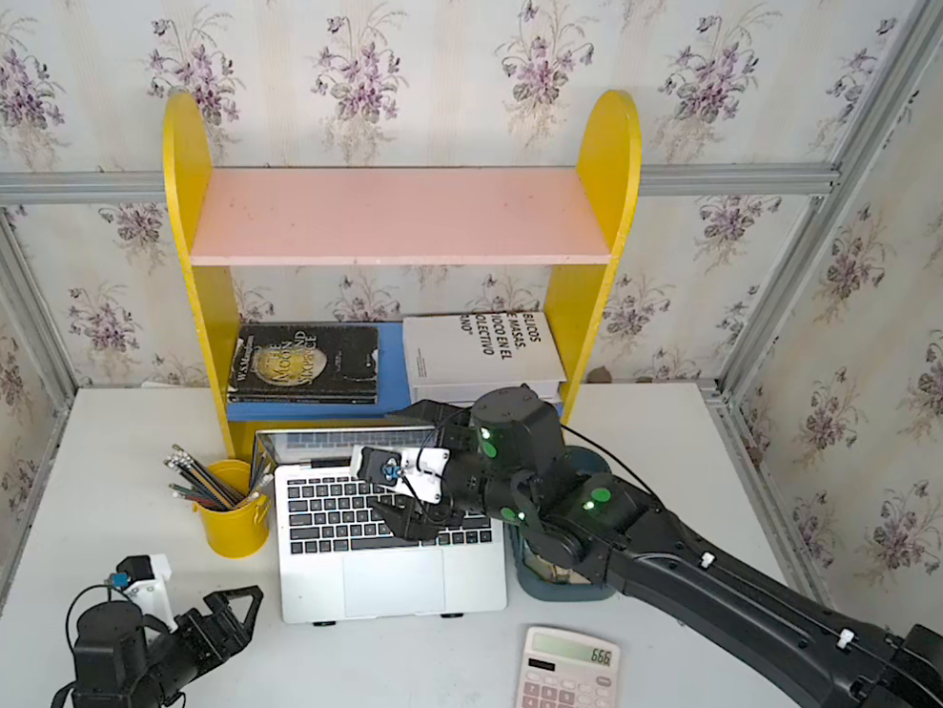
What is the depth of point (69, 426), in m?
1.170
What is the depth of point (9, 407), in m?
1.094
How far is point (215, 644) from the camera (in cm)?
71.1
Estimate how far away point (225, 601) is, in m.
0.730
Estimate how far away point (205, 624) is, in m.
0.712
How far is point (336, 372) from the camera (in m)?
1.027
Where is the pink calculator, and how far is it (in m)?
(564, 699), 0.859 m
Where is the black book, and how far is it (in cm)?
(338, 364), 103.6 cm
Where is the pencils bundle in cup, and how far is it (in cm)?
(195, 484), 93.8 cm
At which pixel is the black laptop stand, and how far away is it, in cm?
(322, 623), 93.0 cm
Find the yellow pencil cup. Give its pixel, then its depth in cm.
(241, 531), 96.4 cm
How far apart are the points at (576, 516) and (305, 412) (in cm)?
51.4
